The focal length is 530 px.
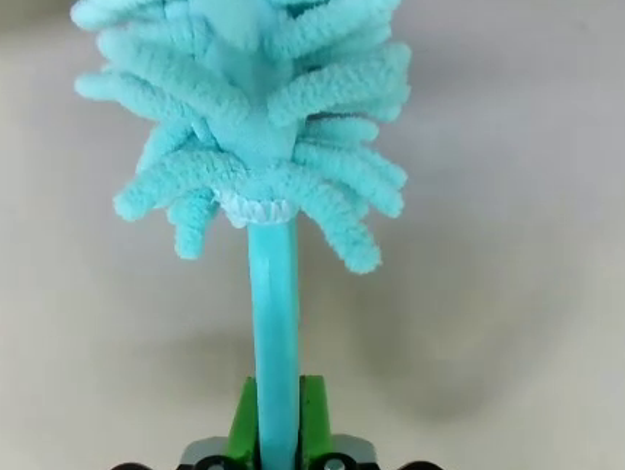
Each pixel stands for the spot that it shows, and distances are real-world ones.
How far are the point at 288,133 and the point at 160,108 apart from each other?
28 mm

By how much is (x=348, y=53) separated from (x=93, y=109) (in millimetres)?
106

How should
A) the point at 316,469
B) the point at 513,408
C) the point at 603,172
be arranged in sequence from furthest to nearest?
the point at 513,408 > the point at 603,172 > the point at 316,469

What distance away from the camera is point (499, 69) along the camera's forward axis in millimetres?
164

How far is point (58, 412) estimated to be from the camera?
19.8cm

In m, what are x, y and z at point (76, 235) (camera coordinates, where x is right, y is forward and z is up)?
(-0.087, 0.180, 0.000)

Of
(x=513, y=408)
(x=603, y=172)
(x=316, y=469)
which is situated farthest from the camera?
(x=513, y=408)

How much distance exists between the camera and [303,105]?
10.2cm

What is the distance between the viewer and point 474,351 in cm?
18.6

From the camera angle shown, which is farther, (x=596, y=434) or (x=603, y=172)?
(x=596, y=434)

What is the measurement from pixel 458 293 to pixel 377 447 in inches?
2.75

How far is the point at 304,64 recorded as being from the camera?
10.6 cm

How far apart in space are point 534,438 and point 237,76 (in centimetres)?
18.3

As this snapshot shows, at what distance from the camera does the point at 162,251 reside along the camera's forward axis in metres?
0.181

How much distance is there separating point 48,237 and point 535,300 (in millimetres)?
184

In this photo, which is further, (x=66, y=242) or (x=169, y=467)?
(x=169, y=467)

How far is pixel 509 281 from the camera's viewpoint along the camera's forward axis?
18.0cm

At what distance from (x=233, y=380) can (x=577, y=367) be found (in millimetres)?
136

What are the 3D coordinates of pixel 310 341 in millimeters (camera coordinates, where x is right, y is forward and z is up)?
(0, 187, -38)

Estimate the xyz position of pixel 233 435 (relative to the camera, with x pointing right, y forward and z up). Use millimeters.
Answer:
(-18, 116, -47)

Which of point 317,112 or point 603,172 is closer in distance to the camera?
point 317,112

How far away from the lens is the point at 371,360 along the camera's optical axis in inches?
7.39

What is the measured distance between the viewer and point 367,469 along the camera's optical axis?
0.103 meters
